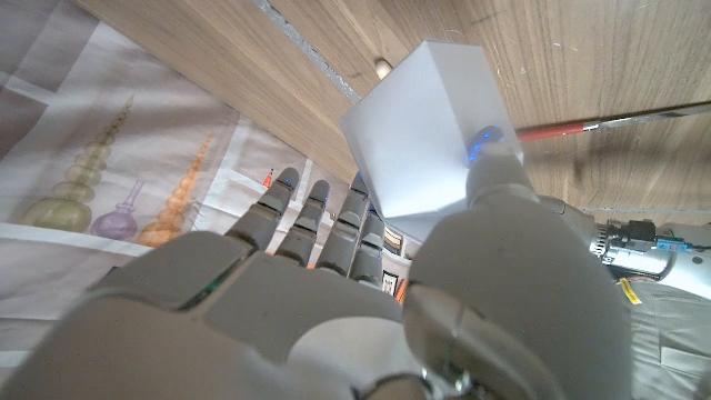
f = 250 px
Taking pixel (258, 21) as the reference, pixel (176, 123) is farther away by 5.0 in.
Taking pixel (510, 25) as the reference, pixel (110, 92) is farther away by 4.9 in.
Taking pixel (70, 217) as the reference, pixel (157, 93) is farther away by 2.8 in.
